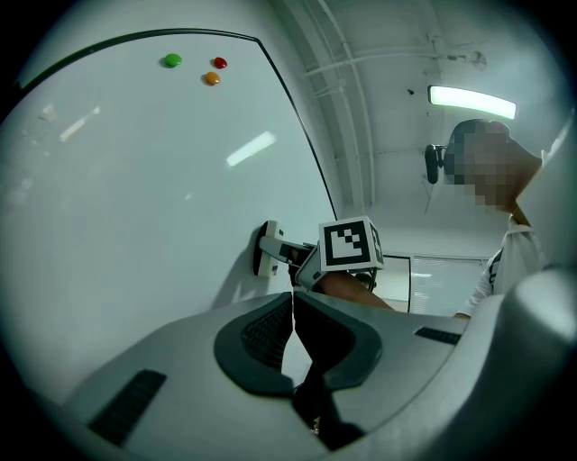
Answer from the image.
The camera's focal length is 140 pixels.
What's the depth of the spot at pixel (184, 241) in this frame? I need it in metres. Around 0.160m
As seen in the photo, which lies farther from the camera: the spot at pixel (306, 135) or the spot at pixel (240, 296)? The spot at pixel (306, 135)
What's the distance from my viewpoint to the spot at pixel (414, 201)? I need it in metres. Around 2.124m
Tell me the distance from the viewpoint to the spot at pixel (215, 203). I need it in metres. Around 0.199m
Tell me whether the spot at pixel (215, 218) is closer to the camera than the spot at pixel (377, 135). Write 1 for yes and 0 for no. 1
From the spot at pixel (215, 203), how far is the spot at pixel (306, 135)? I need it in metres. Around 0.428m
